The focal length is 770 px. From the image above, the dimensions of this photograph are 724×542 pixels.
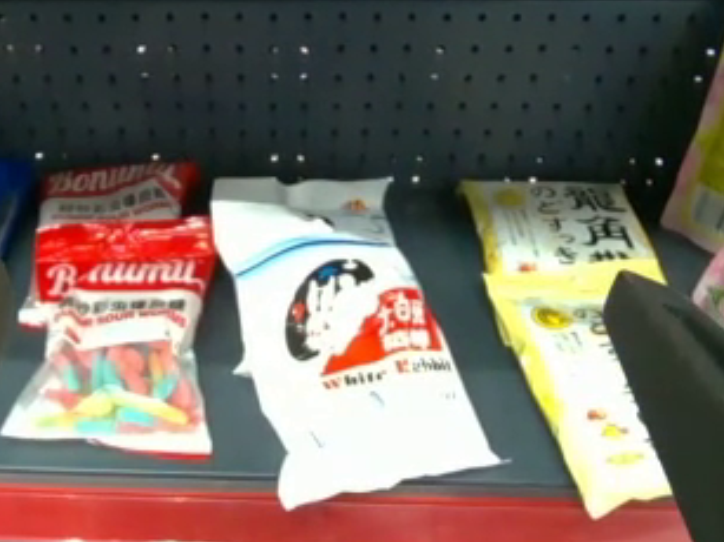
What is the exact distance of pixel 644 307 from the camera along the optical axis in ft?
0.416

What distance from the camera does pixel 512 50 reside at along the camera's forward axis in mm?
555

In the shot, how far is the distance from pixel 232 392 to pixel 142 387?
55 millimetres

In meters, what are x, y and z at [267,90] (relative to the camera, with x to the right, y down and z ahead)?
(-0.068, -0.128, 0.557)

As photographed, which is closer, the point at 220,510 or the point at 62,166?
the point at 220,510

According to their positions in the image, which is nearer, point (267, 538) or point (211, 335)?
point (267, 538)

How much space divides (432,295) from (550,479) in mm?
150

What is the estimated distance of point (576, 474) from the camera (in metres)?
0.436

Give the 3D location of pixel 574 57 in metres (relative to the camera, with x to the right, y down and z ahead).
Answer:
(0.142, -0.144, 0.561)

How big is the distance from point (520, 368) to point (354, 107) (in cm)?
22.0

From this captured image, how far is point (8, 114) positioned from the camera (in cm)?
54.7

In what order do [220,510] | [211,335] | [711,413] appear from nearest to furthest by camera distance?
1. [711,413]
2. [220,510]
3. [211,335]

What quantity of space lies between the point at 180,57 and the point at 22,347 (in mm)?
226

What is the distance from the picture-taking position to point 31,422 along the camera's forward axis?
1.337ft

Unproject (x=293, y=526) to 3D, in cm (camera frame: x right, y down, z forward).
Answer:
(-3.7, 14.0, 41.4)

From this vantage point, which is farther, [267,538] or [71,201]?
[71,201]

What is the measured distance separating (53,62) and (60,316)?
0.634 ft

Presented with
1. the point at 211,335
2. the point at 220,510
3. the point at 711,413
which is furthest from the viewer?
the point at 211,335

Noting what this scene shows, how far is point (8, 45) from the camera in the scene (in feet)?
1.695

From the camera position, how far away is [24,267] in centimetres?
50.9

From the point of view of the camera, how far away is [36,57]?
52.3cm

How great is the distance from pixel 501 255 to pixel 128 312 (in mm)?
257

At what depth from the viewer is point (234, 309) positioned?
0.501m
